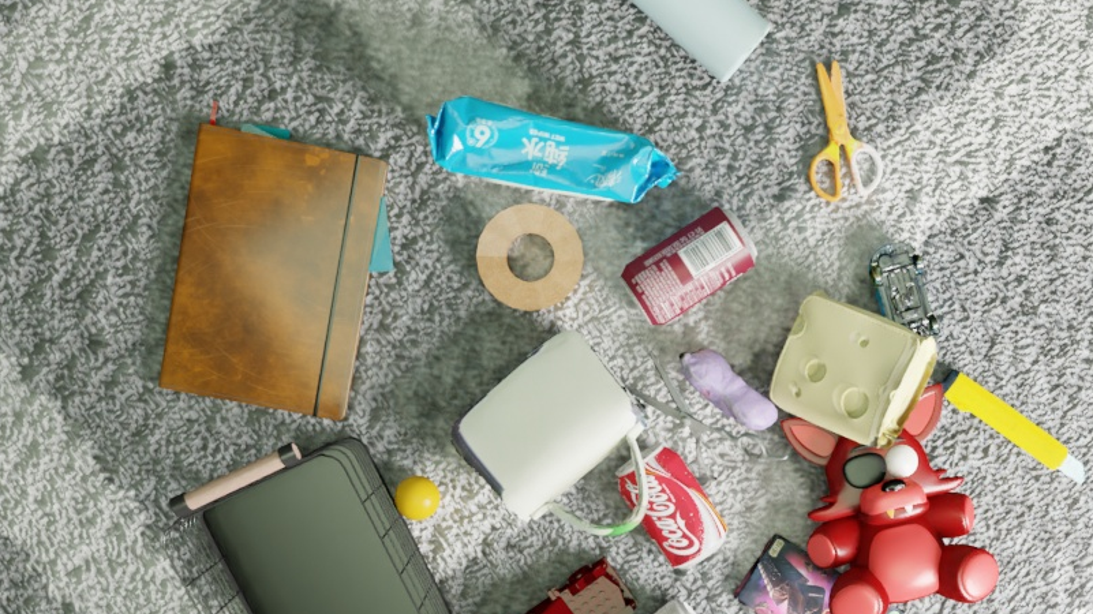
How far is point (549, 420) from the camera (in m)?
1.062
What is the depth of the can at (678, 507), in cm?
113.3
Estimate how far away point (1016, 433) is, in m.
1.173
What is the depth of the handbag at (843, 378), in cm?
110.3
